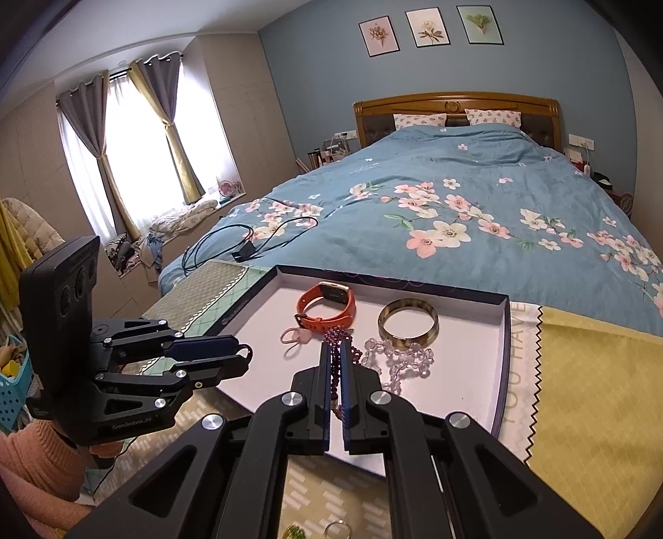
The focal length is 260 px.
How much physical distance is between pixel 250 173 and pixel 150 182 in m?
1.043

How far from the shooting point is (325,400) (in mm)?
82

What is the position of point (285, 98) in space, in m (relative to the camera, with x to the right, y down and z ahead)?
(-0.534, -2.120, 2.246)

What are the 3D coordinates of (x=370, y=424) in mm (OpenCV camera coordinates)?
(12, 44, 72)

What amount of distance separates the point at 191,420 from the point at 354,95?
2.593 metres

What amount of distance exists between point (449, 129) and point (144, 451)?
2077 millimetres

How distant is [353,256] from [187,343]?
0.388 m

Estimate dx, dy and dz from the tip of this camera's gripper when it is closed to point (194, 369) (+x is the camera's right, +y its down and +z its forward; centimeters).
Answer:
(-9.4, 1.9, 1.7)

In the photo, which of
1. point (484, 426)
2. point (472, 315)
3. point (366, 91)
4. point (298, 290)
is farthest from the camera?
point (366, 91)

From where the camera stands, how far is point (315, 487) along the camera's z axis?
0.474ft

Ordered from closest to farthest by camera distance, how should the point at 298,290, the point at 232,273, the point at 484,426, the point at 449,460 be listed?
1. the point at 449,460
2. the point at 484,426
3. the point at 298,290
4. the point at 232,273

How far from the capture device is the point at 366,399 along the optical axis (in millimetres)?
80

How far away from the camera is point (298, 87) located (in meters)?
2.080

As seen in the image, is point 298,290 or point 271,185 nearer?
point 298,290

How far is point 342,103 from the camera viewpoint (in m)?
2.007

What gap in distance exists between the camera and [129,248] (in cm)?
158.6

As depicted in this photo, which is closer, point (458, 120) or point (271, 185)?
point (458, 120)

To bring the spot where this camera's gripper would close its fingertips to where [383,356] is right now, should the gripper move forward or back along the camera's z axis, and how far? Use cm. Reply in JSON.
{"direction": "forward", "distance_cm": 9.9}

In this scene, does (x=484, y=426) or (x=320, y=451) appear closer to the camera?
(x=320, y=451)

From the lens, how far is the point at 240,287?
39.3 centimetres

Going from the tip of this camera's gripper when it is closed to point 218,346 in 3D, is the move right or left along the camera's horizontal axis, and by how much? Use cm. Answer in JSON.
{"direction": "left", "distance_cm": 9.0}

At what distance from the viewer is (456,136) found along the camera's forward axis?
136.6 cm

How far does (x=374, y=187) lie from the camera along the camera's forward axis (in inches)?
29.99

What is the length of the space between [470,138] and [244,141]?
6.706 ft

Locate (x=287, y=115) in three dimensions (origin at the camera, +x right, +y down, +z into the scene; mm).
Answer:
(-513, -1957, 2388)

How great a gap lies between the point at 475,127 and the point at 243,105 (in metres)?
2.151

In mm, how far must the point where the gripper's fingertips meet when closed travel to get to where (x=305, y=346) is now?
138
